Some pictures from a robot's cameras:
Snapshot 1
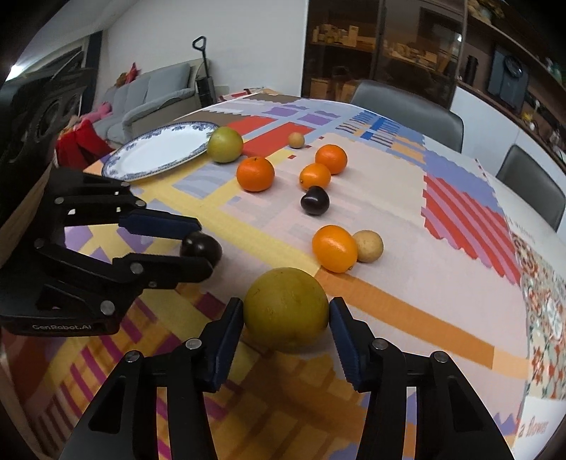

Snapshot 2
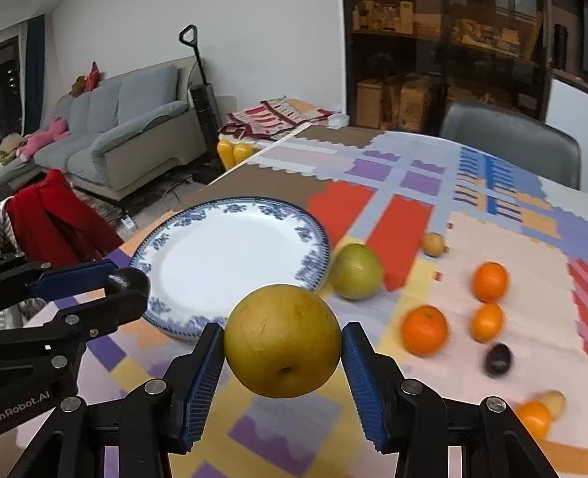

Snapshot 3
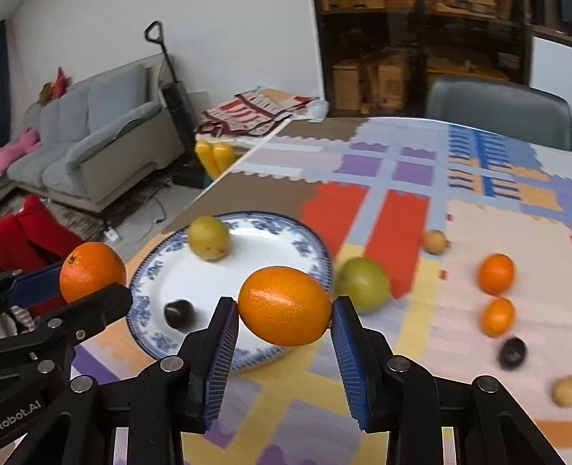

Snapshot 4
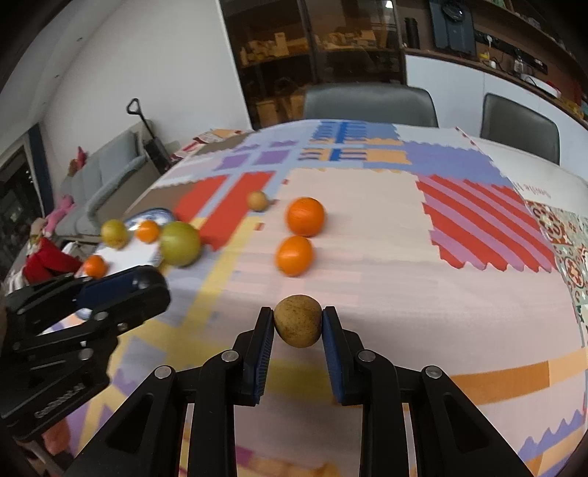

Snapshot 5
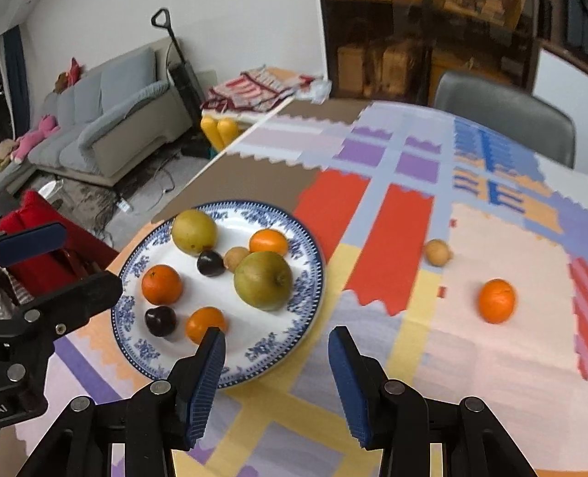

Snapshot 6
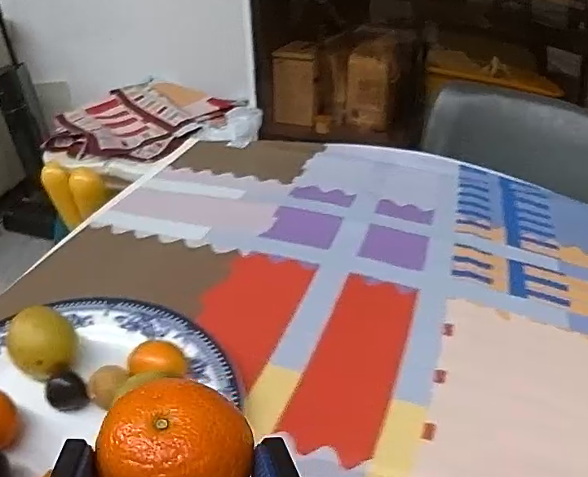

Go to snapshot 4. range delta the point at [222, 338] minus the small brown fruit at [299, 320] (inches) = 2.1
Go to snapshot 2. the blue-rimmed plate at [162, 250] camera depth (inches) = 12.7
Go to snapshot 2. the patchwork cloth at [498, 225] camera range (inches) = 13.4
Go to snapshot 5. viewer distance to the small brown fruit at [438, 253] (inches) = 9.6
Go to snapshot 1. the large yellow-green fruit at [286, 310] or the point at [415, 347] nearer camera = large yellow-green fruit at [286, 310]
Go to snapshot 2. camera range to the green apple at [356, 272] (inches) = 9.5
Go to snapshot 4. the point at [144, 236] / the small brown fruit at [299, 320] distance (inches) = 10.3
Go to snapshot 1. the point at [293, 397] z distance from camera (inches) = 4.2
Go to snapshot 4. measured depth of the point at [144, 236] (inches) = 10.1
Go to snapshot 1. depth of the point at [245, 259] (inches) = 6.7
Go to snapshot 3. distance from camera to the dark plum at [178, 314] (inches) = 10.3
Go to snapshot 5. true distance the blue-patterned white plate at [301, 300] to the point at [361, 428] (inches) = 6.6
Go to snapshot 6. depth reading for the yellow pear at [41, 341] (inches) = 10.7
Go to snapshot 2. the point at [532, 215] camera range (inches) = 14.2
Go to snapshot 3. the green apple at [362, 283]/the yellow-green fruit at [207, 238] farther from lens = yellow-green fruit
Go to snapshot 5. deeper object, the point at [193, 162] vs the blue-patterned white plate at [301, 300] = point at [193, 162]
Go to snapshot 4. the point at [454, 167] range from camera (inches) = 11.3
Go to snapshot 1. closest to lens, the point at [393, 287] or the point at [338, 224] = point at [393, 287]
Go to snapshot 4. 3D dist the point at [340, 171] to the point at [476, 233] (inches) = 8.0
